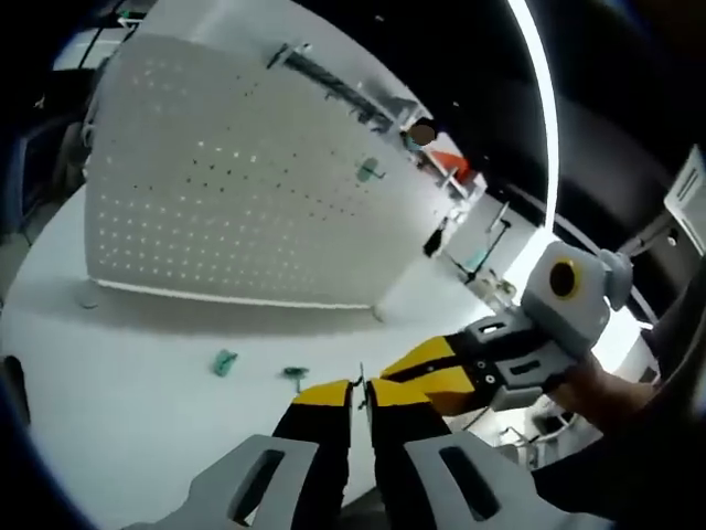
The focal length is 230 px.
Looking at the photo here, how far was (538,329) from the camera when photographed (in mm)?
135

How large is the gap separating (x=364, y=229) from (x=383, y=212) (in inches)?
2.01

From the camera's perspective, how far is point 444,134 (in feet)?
11.415

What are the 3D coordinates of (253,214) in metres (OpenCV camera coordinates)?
(-0.154, -0.082, 0.319)

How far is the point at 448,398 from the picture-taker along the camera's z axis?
0.341 ft

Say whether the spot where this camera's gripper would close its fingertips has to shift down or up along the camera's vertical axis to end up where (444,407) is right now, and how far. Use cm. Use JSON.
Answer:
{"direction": "down", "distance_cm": 2.6}

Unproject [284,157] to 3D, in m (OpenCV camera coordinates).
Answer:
(-0.101, -0.156, 0.288)

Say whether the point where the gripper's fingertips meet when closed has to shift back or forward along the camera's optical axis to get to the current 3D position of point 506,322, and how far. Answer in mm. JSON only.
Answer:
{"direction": "forward", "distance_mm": 25}

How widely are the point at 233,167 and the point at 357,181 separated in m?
0.206

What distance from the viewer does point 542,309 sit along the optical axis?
13.0cm

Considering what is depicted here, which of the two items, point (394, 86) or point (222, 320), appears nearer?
point (222, 320)

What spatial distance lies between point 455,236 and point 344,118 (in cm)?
529.6

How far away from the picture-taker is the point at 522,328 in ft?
0.458

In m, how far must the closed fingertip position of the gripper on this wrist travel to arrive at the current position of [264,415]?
0.232

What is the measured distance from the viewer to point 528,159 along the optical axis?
8.587 ft

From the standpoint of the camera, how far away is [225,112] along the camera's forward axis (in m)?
0.204

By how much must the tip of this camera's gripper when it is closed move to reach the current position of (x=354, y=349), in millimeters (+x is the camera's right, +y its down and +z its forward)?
(-2, 120, 360)

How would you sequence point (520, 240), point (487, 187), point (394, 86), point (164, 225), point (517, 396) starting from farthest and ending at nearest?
point (487, 187), point (520, 240), point (394, 86), point (164, 225), point (517, 396)

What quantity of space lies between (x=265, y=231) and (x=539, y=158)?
151.24 inches

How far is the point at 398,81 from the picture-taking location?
2.443 metres

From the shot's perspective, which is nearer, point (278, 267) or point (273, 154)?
point (273, 154)

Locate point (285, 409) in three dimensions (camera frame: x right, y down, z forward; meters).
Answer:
(-0.103, 0.199, 0.283)

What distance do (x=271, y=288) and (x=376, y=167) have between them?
0.296 metres

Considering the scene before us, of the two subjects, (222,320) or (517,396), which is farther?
(222,320)

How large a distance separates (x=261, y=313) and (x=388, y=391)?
0.388 m

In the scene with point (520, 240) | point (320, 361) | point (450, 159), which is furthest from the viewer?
point (520, 240)

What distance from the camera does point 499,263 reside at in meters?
4.539
